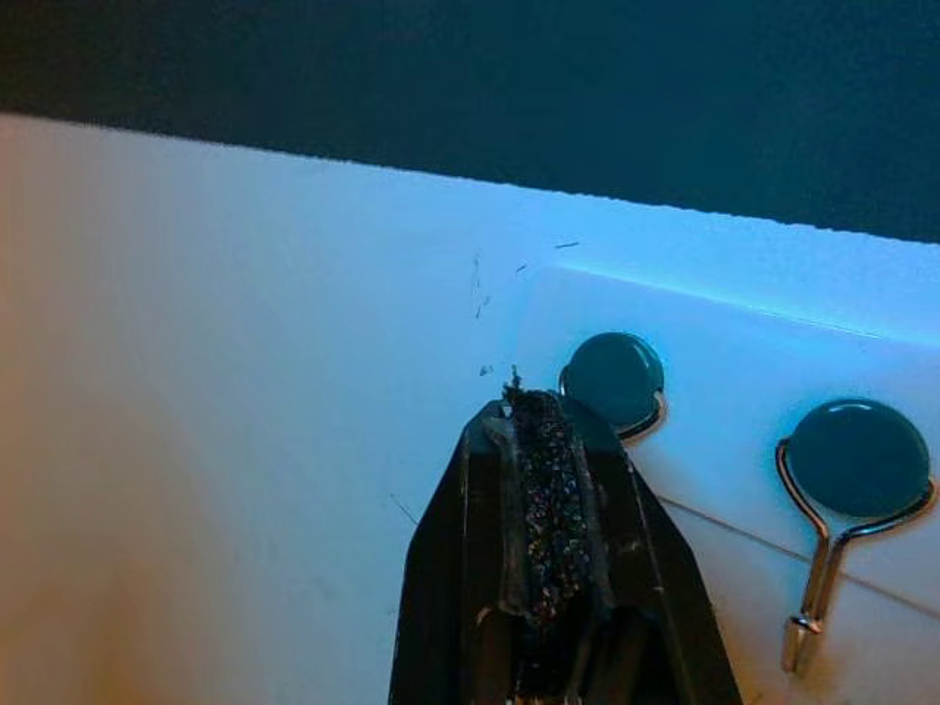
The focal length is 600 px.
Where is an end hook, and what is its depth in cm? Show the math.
Pixel: (616, 387)
Edges: (578, 348), (660, 411)
Size in the image = √((660 − 578)² + (411 − 348)²) = 103 px
True size ≈ 2.0 cm
Depth = focal length × true size ÷ size in the image = 600 × 2.0 ÷ 103 = 11.7 cm
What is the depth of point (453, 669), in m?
0.063
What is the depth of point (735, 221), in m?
0.109
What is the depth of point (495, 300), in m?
0.137
